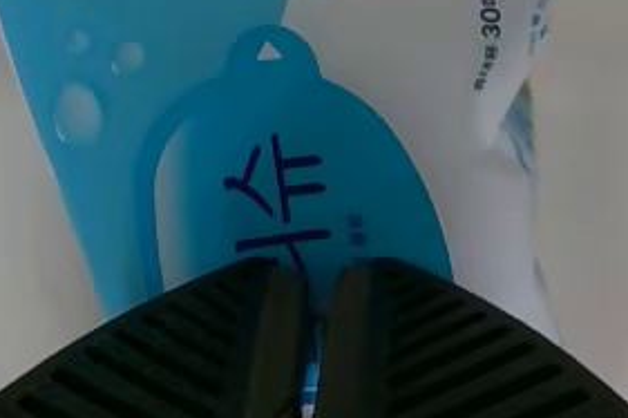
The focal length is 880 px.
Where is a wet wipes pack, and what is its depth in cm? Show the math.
Position in the image: (273, 41)
Opposite edges: (15, 64), (531, 61)
Size in the image = √((531 - 15)² + (64 - 61)²) = 516 px
Physical size ≈ 7.1 cm
Depth = focal length · physical size / size in the image = 880 · 7.1 / 516 = 12.1 cm
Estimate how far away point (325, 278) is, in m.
0.123
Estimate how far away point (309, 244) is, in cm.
12.2
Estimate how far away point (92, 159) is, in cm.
12.0
